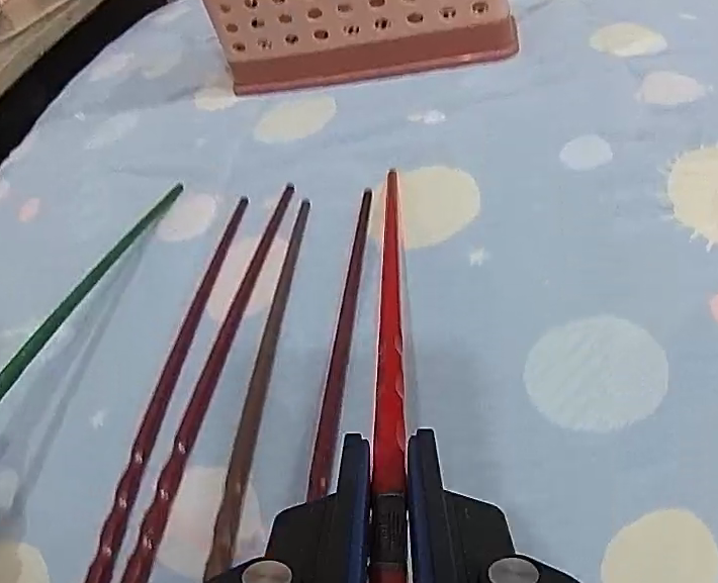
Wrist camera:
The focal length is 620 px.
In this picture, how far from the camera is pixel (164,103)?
Measured from the camera, pixel (164,103) is 42.7 centimeters away.
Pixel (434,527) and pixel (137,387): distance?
Taking depth into account, pixel (434,527) and pixel (137,387) are 19.7 centimeters apart.
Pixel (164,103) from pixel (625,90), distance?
The actual distance between pixel (164,103) and pixel (625,90) is close to 31.1 centimeters.
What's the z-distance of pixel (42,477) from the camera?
Looking through the camera, pixel (42,477) is about 23.3 centimeters away.
